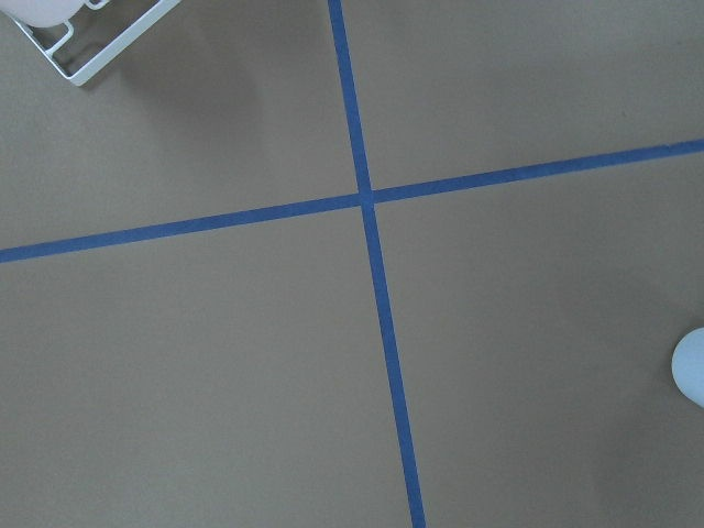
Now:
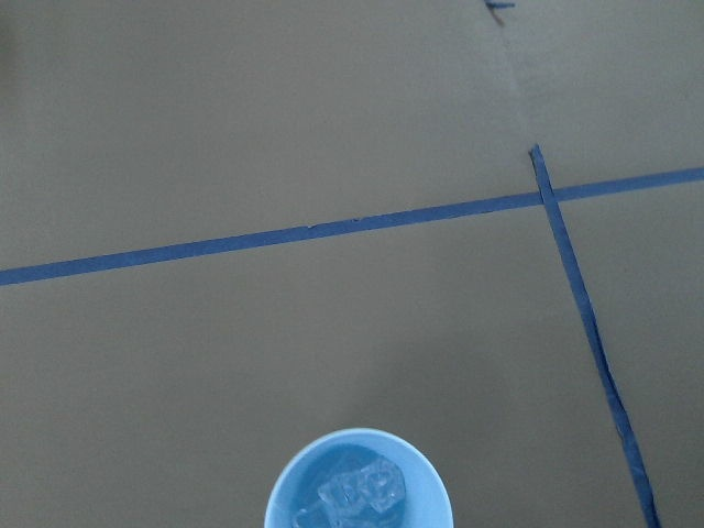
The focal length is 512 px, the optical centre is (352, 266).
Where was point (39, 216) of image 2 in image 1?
[450, 148]
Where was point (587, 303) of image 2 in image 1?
out of view
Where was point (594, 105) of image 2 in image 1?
out of view
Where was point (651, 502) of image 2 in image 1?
out of view
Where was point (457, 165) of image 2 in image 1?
out of view
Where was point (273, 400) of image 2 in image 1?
[648, 308]
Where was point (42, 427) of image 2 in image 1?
[476, 321]
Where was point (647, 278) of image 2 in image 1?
out of view
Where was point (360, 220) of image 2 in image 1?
out of view
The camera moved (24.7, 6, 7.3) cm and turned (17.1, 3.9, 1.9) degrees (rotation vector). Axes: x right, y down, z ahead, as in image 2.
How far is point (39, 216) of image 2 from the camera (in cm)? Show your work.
In image 1: (450, 148)
Lens distortion: small
Without the rotation = (450, 148) rotated by (-17.1, -3.9, -1.9) degrees = (411, 301)
Shift in x = 411 − 39 = 372 px
Pixels from centre = 411 − 352 = 59 px
Depth = (focal length × move right − pixels from centre × move ahead) ÷ shift = (512 × 24.7 − 59 × 7.3) ÷ 372 = (12646.4 − 430.7) ÷ 372 = 12215.7 ÷ 372 = 32.8 cm
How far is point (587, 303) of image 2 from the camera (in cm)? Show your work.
In image 1: out of view, so can't triangulate
Depth by eye ≈ 33.3 cm
